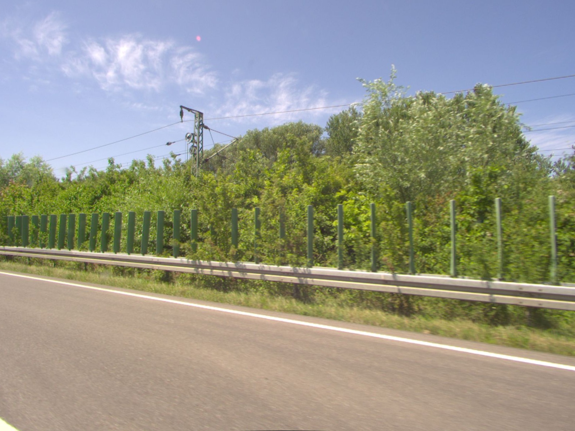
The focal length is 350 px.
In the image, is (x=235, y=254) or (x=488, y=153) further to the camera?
(x=488, y=153)

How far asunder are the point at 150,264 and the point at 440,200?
24.4 feet

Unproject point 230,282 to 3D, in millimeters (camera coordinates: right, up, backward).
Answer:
(-1362, -1534, -8324)

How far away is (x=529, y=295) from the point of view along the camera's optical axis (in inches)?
195

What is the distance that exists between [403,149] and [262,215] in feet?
14.6

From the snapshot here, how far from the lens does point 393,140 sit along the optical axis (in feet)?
30.6

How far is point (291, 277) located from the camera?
6940 mm

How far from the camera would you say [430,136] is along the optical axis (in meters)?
8.59

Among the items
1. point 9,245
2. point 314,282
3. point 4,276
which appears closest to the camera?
point 314,282

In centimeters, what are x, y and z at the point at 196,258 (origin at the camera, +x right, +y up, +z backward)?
(-214, -98, -829)

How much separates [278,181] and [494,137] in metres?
5.86

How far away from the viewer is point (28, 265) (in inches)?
493

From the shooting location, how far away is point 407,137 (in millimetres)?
8605

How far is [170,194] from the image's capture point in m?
13.0

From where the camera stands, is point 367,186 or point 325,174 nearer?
point 367,186

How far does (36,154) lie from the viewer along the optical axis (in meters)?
26.3

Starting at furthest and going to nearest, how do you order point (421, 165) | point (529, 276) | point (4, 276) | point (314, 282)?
point (4, 276), point (421, 165), point (314, 282), point (529, 276)

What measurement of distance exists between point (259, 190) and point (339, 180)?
271cm

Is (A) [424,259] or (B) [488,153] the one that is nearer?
(A) [424,259]

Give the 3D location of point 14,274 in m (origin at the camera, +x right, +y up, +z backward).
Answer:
(-8.55, -1.76, -10.90)

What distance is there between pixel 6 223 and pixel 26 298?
9.69 meters

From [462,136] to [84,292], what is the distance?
945 centimetres

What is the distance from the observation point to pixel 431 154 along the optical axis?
30.2 ft
